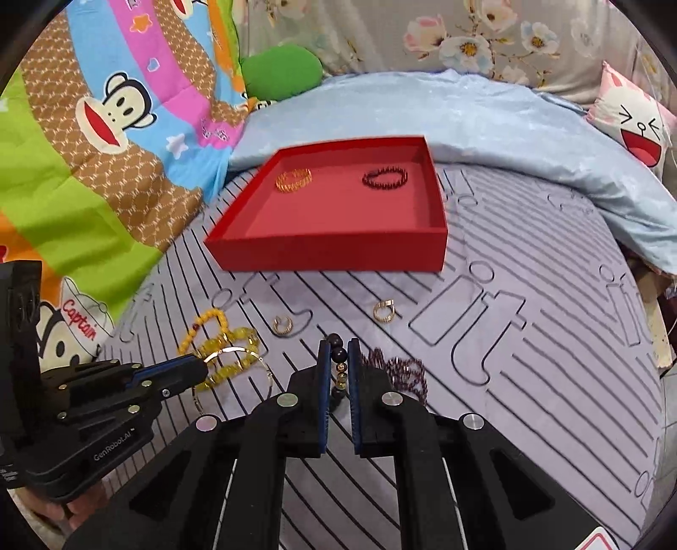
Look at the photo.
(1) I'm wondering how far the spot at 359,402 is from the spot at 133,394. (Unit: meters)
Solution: 0.120 meters.
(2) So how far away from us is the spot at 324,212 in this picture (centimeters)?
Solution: 32.2 centimeters.
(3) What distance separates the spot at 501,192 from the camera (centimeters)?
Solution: 29.3 centimeters.
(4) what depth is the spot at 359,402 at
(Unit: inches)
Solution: 3.2 inches.
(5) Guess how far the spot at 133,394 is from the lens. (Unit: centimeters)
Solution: 9.9 centimeters.
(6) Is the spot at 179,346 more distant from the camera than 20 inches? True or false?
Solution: False.
